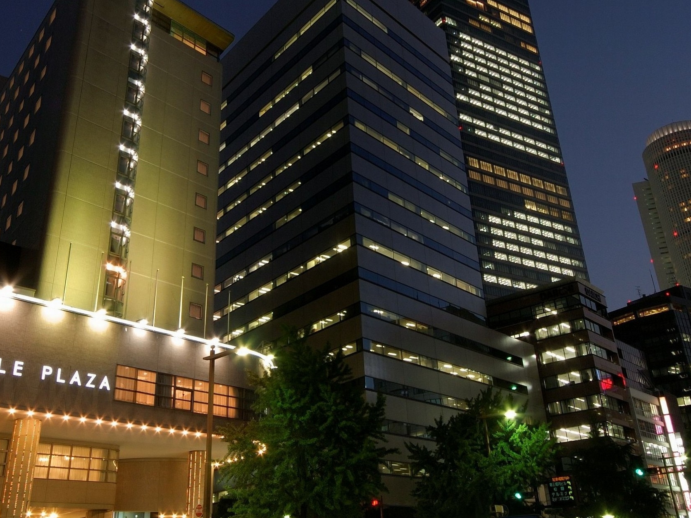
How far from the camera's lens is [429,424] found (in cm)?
7347

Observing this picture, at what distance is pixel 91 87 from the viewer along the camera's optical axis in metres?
54.1

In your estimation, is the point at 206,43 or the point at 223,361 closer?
the point at 223,361

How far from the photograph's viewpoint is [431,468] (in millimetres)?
47699

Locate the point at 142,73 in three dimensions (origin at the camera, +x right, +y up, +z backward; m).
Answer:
(-19.00, 17.37, -58.41)

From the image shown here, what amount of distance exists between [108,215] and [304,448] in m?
25.9

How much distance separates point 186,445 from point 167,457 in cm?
355

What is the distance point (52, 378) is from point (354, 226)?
43122 mm

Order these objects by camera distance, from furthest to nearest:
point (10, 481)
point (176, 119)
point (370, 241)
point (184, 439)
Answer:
point (370, 241), point (176, 119), point (184, 439), point (10, 481)

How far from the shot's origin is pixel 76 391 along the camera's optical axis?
130 feet

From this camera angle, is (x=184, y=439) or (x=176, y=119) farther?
(x=176, y=119)

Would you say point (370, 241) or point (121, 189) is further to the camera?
point (370, 241)

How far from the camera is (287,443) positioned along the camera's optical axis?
123ft

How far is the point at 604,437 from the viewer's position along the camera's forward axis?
70360mm

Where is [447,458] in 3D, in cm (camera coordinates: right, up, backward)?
(750, -1471, -4682)

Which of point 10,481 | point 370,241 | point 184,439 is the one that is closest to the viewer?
point 10,481

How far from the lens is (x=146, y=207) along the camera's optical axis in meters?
53.0

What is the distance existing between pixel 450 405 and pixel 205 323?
37.0m

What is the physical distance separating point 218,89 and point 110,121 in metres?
14.7

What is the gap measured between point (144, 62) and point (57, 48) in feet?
29.0

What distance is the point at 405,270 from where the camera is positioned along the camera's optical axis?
262ft

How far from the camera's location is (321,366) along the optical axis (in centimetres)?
3928

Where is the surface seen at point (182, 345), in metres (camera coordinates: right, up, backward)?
(-12.29, -6.53, -46.77)
